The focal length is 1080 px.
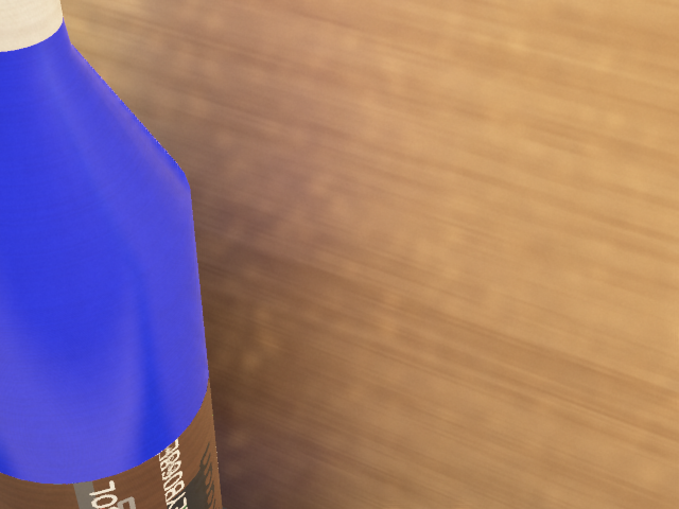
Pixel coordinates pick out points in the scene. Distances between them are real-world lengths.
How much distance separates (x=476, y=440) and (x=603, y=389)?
63 mm

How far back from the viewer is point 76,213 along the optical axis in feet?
0.953

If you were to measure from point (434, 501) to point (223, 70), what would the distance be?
198 mm

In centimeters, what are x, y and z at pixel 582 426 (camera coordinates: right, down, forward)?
(8.4, 6.0, 37.2)

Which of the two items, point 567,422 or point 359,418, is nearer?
point 567,422

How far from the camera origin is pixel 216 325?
0.436 meters

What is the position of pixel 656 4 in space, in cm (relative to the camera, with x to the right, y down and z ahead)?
(7.9, -6.3, 27.0)

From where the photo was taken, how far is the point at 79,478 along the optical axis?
13.47 inches

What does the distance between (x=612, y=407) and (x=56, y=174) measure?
19.6cm

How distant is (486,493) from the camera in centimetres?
42.0

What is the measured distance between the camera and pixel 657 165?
0.974 ft

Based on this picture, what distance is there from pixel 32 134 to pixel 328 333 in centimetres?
15.8

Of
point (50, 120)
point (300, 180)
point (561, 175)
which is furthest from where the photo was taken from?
point (300, 180)

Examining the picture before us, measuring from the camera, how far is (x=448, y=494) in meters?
0.432

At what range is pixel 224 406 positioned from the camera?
46.9 centimetres

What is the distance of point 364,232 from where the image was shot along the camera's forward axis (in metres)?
0.365

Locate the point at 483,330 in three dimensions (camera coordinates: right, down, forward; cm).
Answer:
(4.9, 2.6, 36.7)

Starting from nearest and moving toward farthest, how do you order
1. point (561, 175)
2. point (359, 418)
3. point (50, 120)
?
point (50, 120)
point (561, 175)
point (359, 418)

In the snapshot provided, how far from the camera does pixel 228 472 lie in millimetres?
500

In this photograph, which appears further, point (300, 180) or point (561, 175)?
point (300, 180)

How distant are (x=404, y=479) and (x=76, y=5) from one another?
22.4 centimetres

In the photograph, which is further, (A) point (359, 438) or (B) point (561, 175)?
(A) point (359, 438)

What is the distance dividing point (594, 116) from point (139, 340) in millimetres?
146
